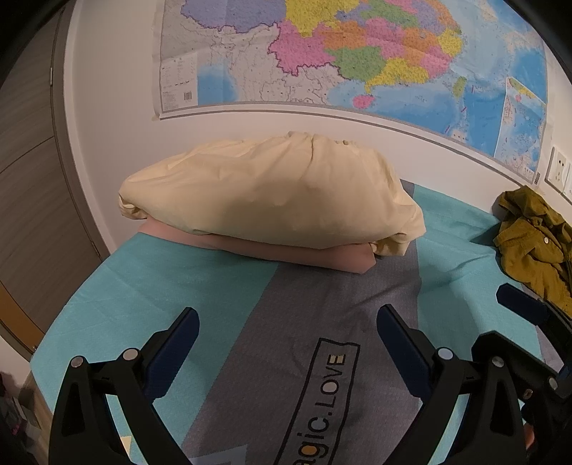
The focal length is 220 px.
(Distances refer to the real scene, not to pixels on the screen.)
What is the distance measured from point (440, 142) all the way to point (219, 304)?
40.8 cm

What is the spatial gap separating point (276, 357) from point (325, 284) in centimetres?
9.1

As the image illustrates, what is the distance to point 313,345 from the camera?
0.165 m

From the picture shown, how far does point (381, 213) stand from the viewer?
19.8 cm

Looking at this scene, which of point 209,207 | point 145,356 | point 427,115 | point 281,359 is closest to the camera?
point 145,356

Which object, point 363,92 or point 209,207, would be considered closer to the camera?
point 209,207

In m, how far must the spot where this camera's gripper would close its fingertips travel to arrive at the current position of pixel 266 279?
0.093

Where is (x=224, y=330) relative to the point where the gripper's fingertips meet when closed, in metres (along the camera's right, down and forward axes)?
(-0.054, 0.041, 0.042)

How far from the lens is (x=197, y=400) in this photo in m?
0.121

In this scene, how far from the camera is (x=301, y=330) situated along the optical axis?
0.580 feet

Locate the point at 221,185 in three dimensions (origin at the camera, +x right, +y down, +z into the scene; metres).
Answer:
(-0.072, -0.063, 0.229)

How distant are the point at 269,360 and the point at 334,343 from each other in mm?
55

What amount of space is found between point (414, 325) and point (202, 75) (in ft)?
1.820

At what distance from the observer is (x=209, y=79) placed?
34.2 centimetres

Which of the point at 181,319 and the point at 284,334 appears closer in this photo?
the point at 181,319

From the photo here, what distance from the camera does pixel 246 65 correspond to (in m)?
0.307

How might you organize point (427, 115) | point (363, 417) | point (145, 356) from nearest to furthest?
point (145, 356) → point (363, 417) → point (427, 115)

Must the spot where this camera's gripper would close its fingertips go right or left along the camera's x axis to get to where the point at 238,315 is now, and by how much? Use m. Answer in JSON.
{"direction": "left", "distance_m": 0.043}

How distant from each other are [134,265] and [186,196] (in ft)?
0.354

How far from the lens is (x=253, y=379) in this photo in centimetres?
14.1

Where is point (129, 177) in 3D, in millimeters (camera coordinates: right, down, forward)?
(-275, -113, 297)

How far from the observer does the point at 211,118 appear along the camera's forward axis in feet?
1.312

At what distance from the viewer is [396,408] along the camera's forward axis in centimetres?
11.6

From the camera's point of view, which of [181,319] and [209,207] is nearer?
[181,319]

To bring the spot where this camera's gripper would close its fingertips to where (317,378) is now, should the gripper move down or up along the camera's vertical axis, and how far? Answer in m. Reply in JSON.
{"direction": "down", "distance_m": 0.070}

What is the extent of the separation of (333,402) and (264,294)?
0.388ft

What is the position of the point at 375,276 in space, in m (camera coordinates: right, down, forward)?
(0.098, 0.038, 0.225)
